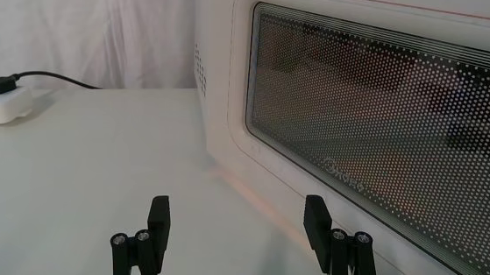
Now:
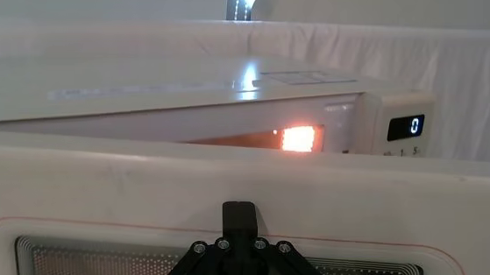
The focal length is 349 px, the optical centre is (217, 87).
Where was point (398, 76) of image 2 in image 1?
out of view
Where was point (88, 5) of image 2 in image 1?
out of view
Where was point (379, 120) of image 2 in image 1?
out of view
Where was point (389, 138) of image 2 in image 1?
out of view
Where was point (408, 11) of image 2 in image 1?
out of view
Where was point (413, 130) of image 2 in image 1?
out of view
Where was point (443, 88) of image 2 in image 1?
out of view
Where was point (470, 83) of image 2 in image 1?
out of view
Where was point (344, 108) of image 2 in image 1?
out of view
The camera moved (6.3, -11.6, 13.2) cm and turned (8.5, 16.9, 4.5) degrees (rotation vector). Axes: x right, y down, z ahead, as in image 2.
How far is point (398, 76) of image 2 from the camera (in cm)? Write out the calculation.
Match in image 1: out of view, so can't triangulate
Depth by eye ≈ 79.6 cm
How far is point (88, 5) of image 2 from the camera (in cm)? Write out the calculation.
Match in image 1: out of view, so can't triangulate
Depth by eye ≈ 73.4 cm
